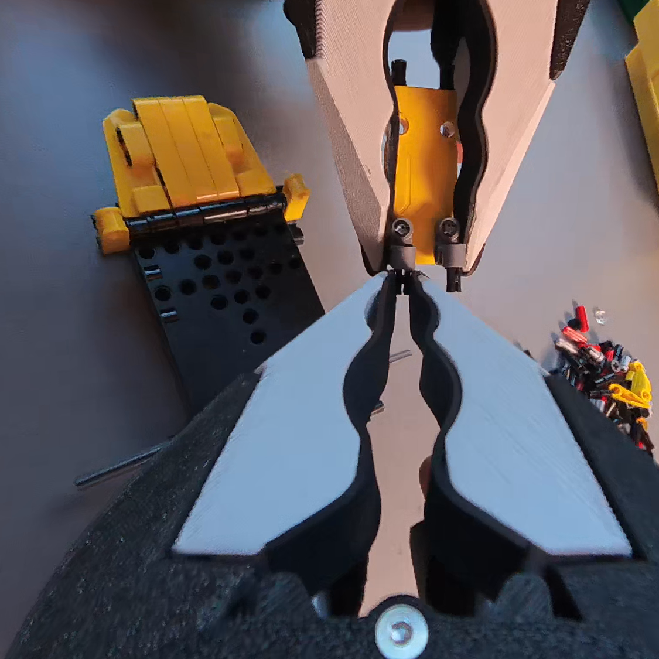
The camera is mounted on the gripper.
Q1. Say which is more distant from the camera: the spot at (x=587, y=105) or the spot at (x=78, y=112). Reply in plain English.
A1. From the camera's viewpoint, the farther of the spot at (x=587, y=105) and the spot at (x=78, y=112) is the spot at (x=587, y=105).

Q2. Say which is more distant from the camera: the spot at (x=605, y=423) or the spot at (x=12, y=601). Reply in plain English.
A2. From the camera's viewpoint, the farther of the spot at (x=605, y=423) and the spot at (x=12, y=601) is the spot at (x=12, y=601).

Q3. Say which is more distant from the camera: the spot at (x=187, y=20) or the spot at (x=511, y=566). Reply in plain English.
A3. From the camera's viewpoint, the farther of the spot at (x=187, y=20) and the spot at (x=511, y=566) is the spot at (x=187, y=20).

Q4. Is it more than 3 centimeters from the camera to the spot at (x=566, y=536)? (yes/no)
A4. yes

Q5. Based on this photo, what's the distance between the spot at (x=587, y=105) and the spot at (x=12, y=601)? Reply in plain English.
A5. The actual distance between the spot at (x=587, y=105) and the spot at (x=12, y=601) is close to 42.5 centimeters.

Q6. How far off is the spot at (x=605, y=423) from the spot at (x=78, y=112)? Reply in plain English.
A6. The distance separating the spot at (x=78, y=112) and the spot at (x=605, y=423) is roughly 22.4 centimeters.

